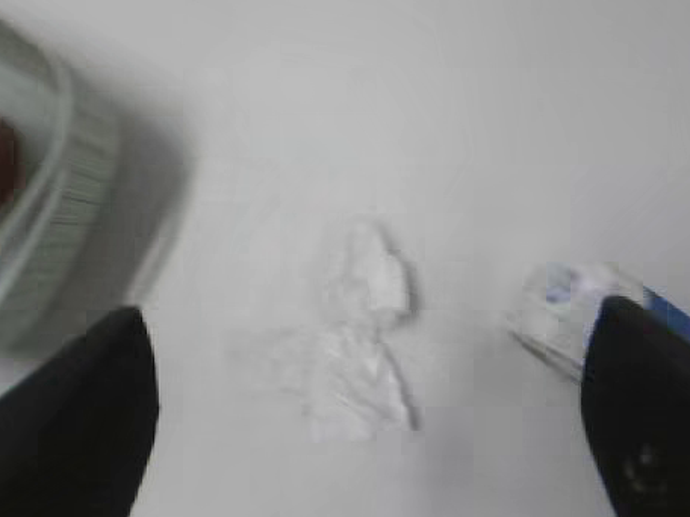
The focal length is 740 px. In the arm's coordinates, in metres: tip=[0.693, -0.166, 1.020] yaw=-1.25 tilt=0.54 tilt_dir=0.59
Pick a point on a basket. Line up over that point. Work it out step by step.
Basket: at (68, 201)
Spot straight below the gripper: (441, 307)
Gap right in the image ≈ -0.159 m
Gap up in the image ≈ 0.049 m
Image right, in the arm's axes = (cos(yaw), sin(yaw)) = (cos(-1.25), sin(-1.25)) = (0.315, -0.949)
Image up, in the arm's axes = (-sin(yaw), cos(yaw)) = (0.949, 0.315)
Move = gap right * image right + gap up * image up = -0.159 * (0.315, -0.949) + 0.049 * (0.949, 0.315) = (-0.004, 0.166) m
New position = tip + move = (0.693, -0.166) + (-0.004, 0.166) = (0.689, 0.000) m
Length of the move = sqrt((-0.004)^2 + 0.166^2) = 0.166 m
Lined up before the move (within 0.02 m)? 0.166 >= 0.02, so no
